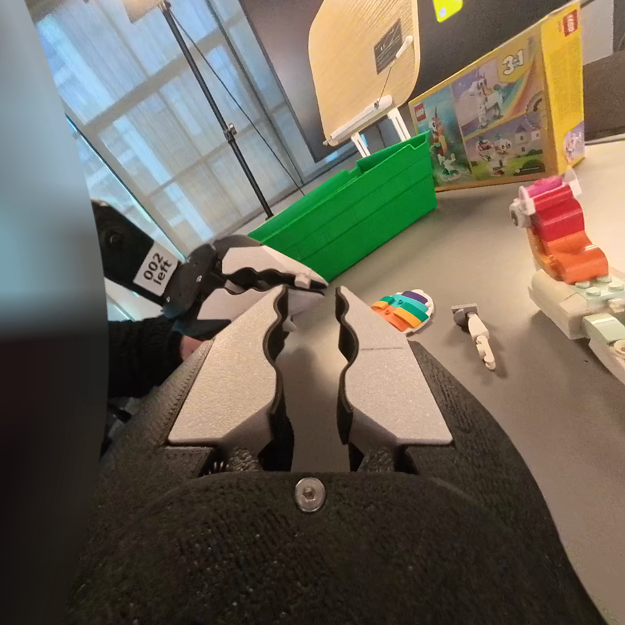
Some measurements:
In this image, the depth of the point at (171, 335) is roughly 342 millimeters.
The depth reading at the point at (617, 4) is 417 millimeters.
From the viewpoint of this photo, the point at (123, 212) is 2649 millimeters away.
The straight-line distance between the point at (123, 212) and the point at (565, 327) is 3393 millimeters.
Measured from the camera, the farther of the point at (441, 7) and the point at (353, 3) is the point at (441, 7).
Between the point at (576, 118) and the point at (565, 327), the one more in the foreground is the point at (565, 327).
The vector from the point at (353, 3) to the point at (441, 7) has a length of 1233 millimeters.
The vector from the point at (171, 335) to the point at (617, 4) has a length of 850 millimeters.
